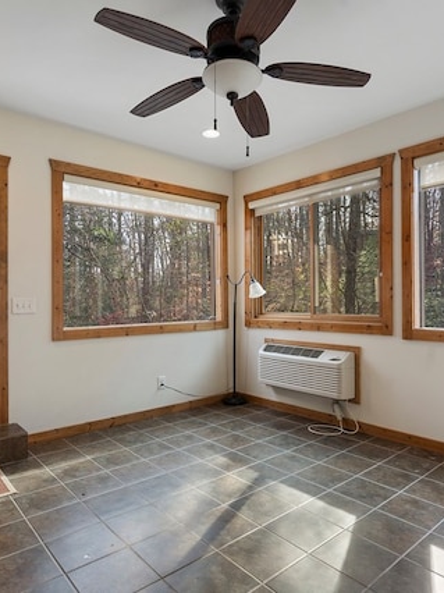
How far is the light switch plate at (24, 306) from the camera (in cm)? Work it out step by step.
Endpoints: (10, 305), (36, 305)
Actual size ≈ 21.0 cm
Size in pixels = 36 − 10 = 26 px
Focal length ≈ 420 px
Depth = focal length × actual size ÷ size in pixels = 420 × 21.0 ÷ 26 = 339.2 cm
